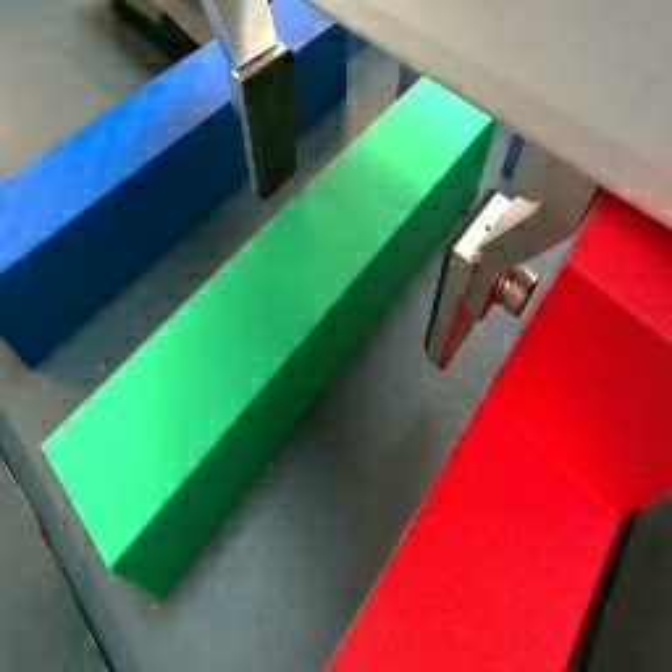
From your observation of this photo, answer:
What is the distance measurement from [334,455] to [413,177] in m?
0.088

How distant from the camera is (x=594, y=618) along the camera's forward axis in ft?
0.404

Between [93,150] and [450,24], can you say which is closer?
[450,24]

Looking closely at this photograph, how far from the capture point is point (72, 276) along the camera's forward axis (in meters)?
0.164

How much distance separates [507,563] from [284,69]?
0.143 meters

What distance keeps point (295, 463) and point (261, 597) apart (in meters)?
0.036

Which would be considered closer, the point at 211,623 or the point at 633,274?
the point at 633,274

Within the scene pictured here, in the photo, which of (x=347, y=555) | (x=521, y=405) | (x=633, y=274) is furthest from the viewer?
(x=347, y=555)

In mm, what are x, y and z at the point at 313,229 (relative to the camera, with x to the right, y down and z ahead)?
(-5, -29, 151)

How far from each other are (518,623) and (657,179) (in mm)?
60

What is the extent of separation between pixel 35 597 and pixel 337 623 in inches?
3.59

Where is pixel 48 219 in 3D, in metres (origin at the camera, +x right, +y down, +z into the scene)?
(-0.106, -0.033, 0.154)

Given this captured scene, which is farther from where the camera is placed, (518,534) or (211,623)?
(211,623)

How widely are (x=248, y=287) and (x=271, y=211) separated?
76mm

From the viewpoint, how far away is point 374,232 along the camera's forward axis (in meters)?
0.151

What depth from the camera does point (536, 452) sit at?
0.285 ft

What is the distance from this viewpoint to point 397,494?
0.483ft

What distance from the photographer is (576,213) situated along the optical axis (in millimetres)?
84

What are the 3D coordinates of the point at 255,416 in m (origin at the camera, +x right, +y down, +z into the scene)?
(-0.023, 0.019, 0.128)

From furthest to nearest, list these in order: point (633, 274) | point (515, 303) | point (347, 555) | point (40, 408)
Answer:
point (40, 408)
point (347, 555)
point (515, 303)
point (633, 274)

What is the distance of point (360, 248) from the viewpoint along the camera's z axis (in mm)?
148

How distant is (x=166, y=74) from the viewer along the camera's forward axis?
0.637ft

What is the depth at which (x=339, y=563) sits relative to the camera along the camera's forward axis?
13.7 centimetres
